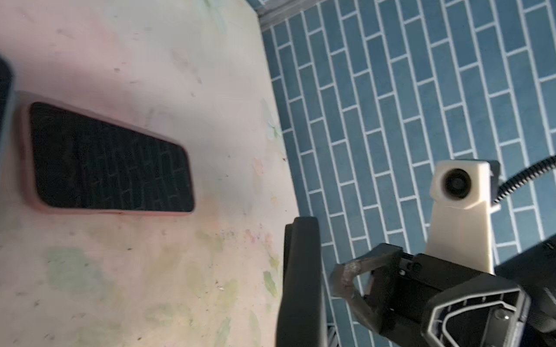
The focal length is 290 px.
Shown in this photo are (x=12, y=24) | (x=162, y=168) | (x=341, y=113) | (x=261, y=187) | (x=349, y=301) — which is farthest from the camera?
(x=341, y=113)

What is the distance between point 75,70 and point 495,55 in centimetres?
66.6

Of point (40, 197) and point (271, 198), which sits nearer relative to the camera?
point (40, 197)

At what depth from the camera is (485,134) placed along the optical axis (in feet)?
1.829

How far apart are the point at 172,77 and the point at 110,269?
218mm

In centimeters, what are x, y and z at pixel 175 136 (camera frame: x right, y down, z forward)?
(-11.3, -3.6, 34.7)

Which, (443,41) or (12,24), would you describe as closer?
(12,24)

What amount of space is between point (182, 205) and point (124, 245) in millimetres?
68

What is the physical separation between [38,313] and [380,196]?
59.3 centimetres

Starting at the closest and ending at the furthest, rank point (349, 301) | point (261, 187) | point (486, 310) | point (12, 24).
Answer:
point (486, 310), point (349, 301), point (12, 24), point (261, 187)

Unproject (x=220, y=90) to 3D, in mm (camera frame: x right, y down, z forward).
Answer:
(-84, -112, 461)

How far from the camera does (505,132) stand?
54.3 centimetres

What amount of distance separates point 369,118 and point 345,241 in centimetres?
27.1

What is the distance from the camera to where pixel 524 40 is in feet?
1.765

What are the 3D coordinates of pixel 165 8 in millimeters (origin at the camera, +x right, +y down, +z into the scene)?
(-134, -185, 393)

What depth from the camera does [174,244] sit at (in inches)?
11.89

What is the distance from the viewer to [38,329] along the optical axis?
0.185 m

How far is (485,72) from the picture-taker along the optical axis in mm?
562

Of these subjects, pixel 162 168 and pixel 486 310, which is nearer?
pixel 486 310

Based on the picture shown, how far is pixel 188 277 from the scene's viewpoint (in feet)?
1.003

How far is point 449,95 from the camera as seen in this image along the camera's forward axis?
58.7 centimetres

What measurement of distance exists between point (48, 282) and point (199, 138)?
0.220 meters

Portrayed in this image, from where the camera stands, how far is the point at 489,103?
0.557 metres
